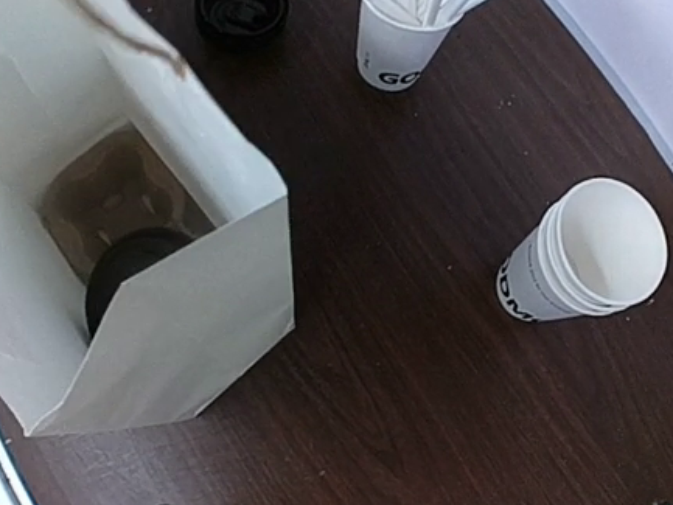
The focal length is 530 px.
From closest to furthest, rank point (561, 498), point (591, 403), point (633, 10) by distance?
point (561, 498) < point (591, 403) < point (633, 10)

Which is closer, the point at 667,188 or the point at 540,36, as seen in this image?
the point at 667,188

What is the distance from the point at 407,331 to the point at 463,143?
7.27 inches

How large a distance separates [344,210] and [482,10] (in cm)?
29.1

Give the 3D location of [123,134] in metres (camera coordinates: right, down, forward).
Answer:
(-0.173, -0.094, 0.396)

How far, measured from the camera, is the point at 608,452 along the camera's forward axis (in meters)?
0.405

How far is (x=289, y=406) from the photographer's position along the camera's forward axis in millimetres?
397

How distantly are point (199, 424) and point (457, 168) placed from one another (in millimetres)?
312

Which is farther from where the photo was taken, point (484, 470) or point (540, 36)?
point (540, 36)

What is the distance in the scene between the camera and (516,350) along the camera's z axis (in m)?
0.425

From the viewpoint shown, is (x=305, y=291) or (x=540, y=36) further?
(x=540, y=36)

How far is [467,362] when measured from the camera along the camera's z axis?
1.374 feet

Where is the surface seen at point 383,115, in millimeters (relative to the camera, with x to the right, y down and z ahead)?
(41, -126, 475)

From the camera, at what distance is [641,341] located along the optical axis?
438 mm

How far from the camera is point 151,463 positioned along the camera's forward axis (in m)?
0.373

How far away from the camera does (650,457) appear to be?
40.6 centimetres

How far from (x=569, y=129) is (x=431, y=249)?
0.677ft

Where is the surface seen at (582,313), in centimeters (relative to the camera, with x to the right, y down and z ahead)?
(16.3, 4.0, 32.3)

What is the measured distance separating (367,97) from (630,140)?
0.949 feet

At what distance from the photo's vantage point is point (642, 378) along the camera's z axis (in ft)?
1.403

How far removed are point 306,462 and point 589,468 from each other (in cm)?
24.7

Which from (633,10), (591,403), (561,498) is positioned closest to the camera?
(561,498)

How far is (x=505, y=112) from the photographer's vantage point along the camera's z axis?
1.609ft
